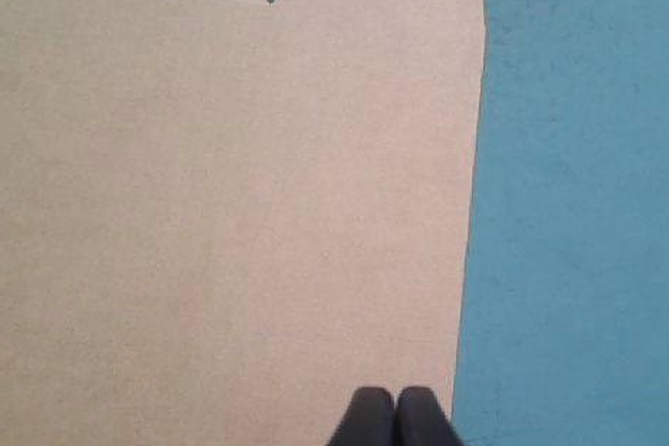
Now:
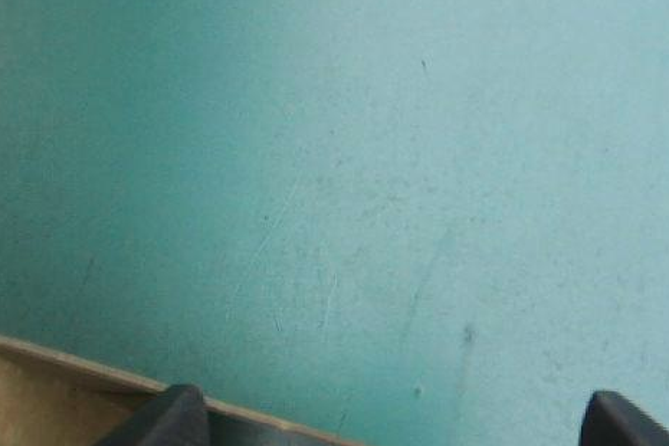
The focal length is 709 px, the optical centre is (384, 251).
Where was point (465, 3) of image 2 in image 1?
out of view
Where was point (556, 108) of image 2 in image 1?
out of view
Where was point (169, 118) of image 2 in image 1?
out of view
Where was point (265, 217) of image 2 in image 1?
out of view
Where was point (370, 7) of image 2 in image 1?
out of view
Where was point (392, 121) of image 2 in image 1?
out of view
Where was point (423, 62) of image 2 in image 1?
out of view
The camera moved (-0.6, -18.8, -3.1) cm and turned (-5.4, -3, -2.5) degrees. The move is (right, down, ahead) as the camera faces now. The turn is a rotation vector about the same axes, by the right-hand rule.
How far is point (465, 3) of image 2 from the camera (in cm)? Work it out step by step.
In image 1: out of view, so can't triangulate
Depth by eye ≈ 38.9 cm
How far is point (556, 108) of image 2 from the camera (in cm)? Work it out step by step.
In image 1: out of view, so can't triangulate
Depth by eye ≈ 37.9 cm
